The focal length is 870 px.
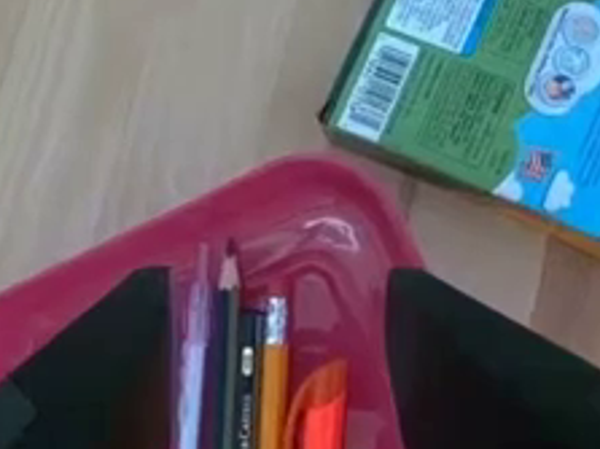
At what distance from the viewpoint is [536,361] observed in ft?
0.27

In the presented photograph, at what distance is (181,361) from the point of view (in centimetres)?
25.9

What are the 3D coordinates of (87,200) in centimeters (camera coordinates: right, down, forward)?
(-7.2, -0.8, 28.7)

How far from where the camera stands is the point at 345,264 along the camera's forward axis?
0.880 feet

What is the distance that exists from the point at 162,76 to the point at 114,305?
0.21 m

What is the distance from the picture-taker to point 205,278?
260 mm

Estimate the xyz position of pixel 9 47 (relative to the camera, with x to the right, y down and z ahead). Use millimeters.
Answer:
(-103, -63, 295)

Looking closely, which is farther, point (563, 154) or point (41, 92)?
point (41, 92)

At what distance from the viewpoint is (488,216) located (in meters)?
0.28

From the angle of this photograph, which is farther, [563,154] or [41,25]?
[41,25]

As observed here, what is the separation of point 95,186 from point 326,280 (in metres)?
0.08

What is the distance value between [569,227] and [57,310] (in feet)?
0.49

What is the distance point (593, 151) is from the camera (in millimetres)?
253

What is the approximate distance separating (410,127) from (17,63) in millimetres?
138

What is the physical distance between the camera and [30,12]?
29.6 centimetres

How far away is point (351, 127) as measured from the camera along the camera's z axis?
258mm

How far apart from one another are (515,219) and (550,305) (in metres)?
0.03

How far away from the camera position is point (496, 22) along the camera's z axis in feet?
0.85

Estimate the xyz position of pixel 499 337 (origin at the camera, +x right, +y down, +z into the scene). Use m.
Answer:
(0.019, 0.011, 0.088)

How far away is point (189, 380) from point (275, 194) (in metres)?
0.06
